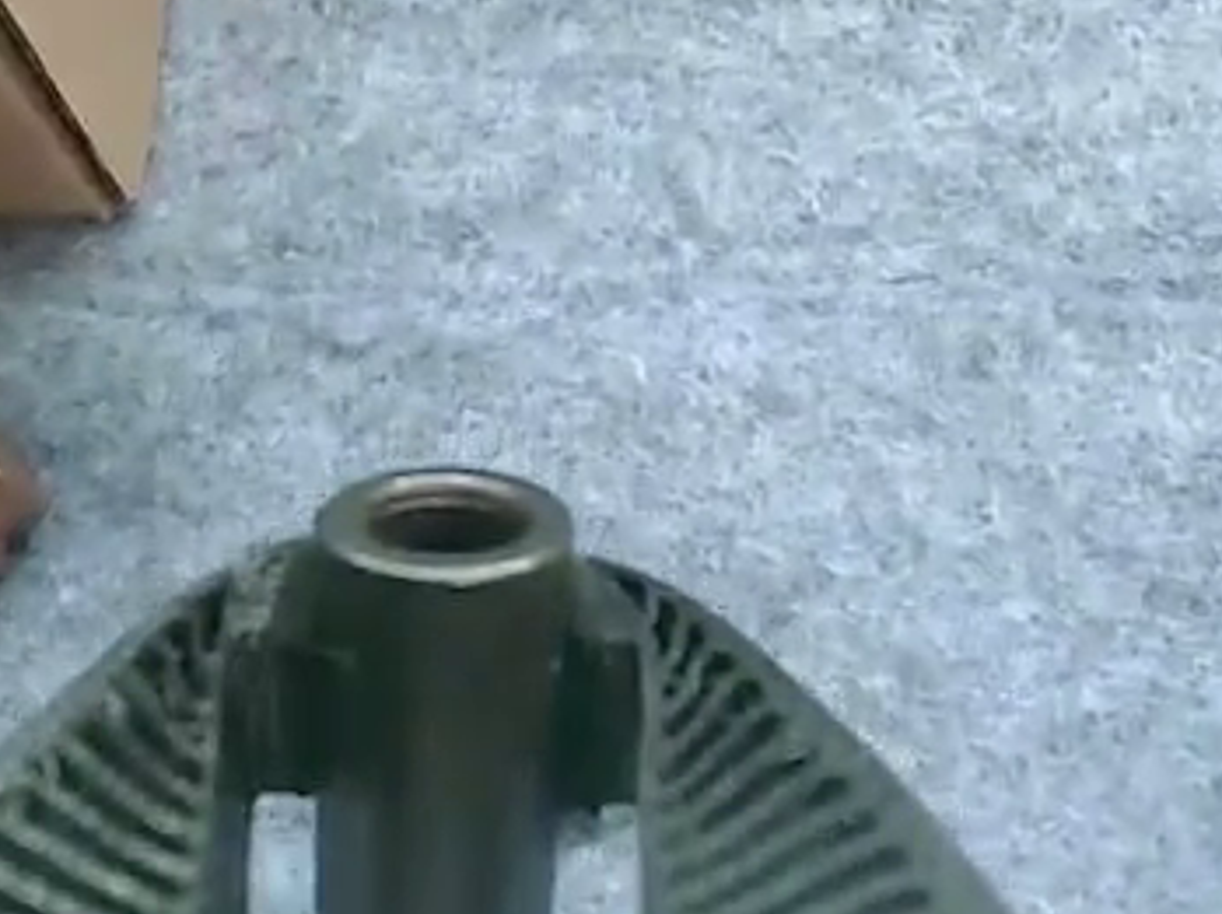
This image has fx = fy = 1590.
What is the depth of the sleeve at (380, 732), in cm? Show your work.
Real size: about 2.2 cm
Endpoints: (269, 725), (576, 745)
Size in pixels = sqrt((576 - 269)^2 + (745 - 725)^2) = 308 px
Depth = focal length * real size / size in pixels = 1590 * 2.2 / 308 = 11.4 cm
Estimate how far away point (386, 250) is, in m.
0.229
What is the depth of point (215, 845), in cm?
9.4
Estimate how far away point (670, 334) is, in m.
0.219
